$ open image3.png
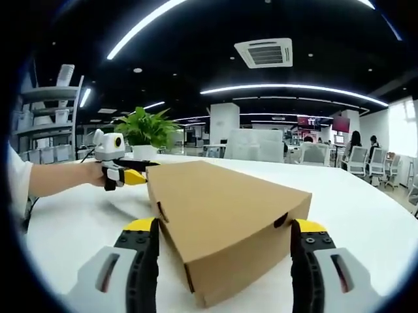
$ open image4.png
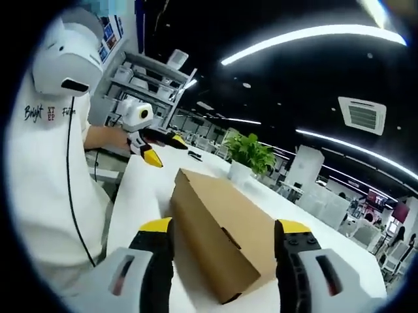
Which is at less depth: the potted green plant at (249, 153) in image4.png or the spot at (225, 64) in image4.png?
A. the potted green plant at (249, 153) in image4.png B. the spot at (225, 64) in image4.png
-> A.
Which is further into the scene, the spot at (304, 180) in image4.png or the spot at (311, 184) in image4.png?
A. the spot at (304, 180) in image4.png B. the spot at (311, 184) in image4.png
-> A.
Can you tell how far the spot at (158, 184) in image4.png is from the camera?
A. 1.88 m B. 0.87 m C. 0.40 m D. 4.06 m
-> C.
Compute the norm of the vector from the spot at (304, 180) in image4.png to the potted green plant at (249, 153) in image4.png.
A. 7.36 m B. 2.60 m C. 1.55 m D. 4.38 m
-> D.
